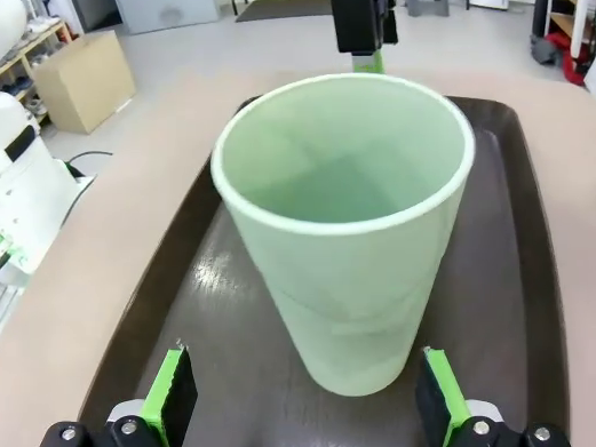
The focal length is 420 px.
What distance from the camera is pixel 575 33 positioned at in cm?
188.7

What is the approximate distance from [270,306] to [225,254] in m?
0.065

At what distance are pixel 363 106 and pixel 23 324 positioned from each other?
0.337m

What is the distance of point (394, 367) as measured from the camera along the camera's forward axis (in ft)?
0.690

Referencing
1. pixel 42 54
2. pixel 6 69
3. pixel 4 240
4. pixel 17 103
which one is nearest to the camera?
pixel 17 103

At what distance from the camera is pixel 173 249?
1.022ft

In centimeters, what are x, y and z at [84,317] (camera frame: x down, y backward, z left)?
(7.6, -30.5, 17.7)

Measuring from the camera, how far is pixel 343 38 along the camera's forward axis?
0.267 meters

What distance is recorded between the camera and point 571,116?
1.302ft

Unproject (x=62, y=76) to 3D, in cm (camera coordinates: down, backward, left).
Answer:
(-86.4, -202.3, 135.7)

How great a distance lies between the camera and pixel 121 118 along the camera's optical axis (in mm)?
2355

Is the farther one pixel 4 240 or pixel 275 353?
pixel 4 240

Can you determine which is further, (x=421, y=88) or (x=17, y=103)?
(x=17, y=103)

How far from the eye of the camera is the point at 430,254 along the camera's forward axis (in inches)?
4.83

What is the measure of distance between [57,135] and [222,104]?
246.0 centimetres

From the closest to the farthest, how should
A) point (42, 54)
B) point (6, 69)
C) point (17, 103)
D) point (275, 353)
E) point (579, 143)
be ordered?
point (275, 353) → point (579, 143) → point (17, 103) → point (6, 69) → point (42, 54)

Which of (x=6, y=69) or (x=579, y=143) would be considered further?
(x=6, y=69)

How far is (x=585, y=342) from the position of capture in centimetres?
22.6

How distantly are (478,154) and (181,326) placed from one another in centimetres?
30.3

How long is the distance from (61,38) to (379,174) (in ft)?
10.942

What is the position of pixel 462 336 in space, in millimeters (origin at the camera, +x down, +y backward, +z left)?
(72, -245, -106)

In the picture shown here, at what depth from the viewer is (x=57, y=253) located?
14.30 inches

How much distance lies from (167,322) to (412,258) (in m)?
0.220
